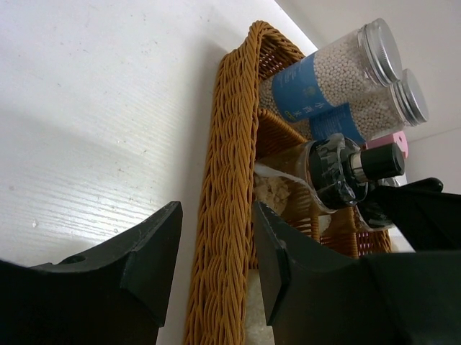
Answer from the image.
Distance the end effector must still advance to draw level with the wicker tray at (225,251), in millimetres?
6 mm
